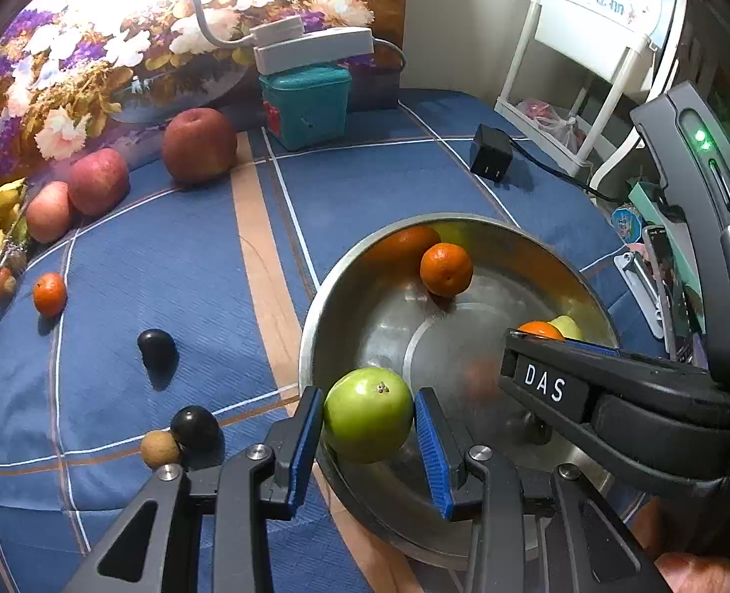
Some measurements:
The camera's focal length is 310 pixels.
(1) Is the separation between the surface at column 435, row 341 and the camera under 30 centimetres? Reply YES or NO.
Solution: YES
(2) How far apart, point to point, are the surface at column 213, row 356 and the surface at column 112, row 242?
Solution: 17.5 centimetres
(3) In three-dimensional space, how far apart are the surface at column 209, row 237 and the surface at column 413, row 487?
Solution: 23.2 centimetres
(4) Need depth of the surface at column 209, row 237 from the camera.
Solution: 22.1 centimetres
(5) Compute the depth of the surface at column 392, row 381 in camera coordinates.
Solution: 12.0 centimetres
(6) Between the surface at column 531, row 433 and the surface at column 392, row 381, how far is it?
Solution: 12.3 centimetres
